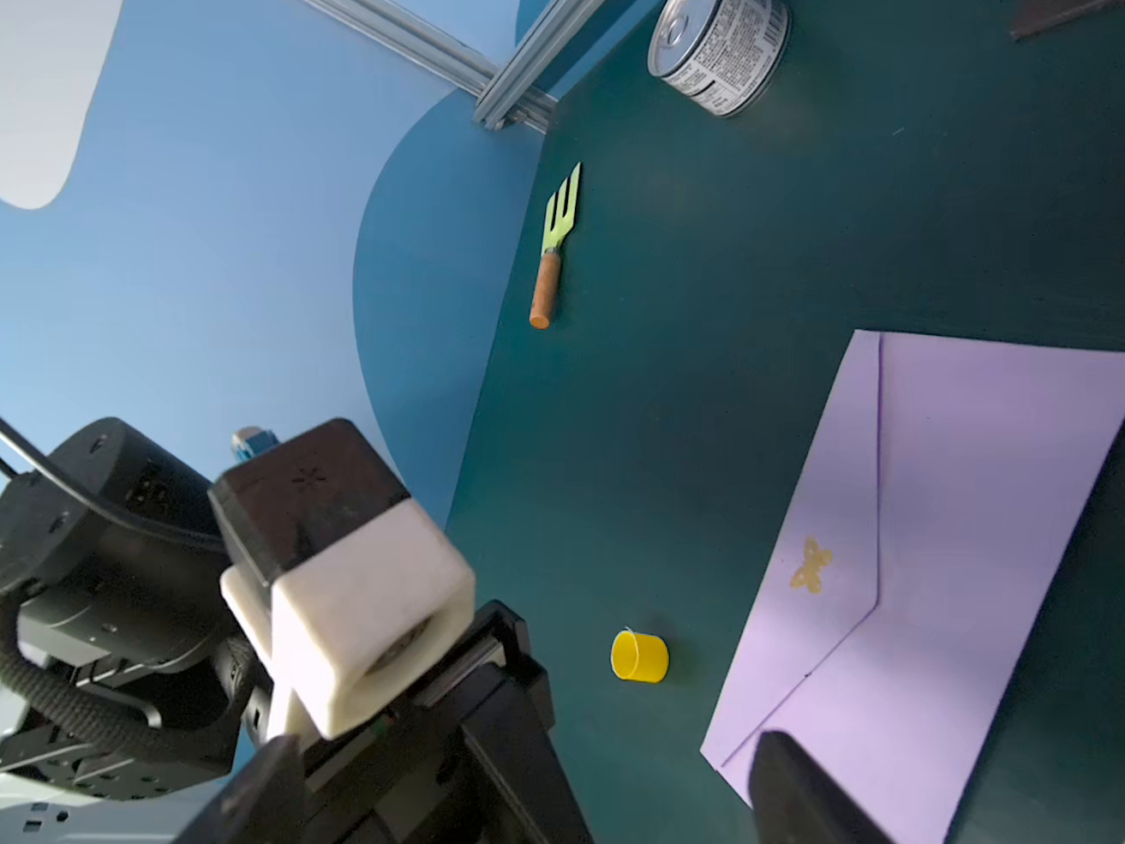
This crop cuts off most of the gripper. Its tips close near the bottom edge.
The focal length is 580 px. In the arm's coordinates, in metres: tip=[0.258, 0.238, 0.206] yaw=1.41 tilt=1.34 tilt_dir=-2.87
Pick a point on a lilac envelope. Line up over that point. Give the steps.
Lilac envelope: pixel (964, 438)
Spot straight below the gripper: (1111, 834)
Offset right in the image ≈ 0.015 m (measured in the arm's xy plane; from this camera angle, the point appears left of the landing spot)
Offset up in the image ≈ 0.126 m
Image right, in the arm's axes = (cos(yaw), sin(yaw)) = (cos(1.41), sin(1.41)) = (0.160, 0.987)
Image up, in the arm's axes = (-sin(yaw), cos(yaw)) = (-0.987, 0.160)
Move = offset right × image right + offset up × image up = 0.015 × (0.160, 0.987) + 0.126 × (-0.987, 0.160) = (-0.122, 0.035) m
Goal = tip + move = (0.258, 0.238) + (-0.122, 0.035) = (0.136, 0.273) m
Distance to move = √((-0.122)² + 0.035²) = 0.127 m
Already lined up (within 0.02 m)? 0.127 ≥ 0.02, so no
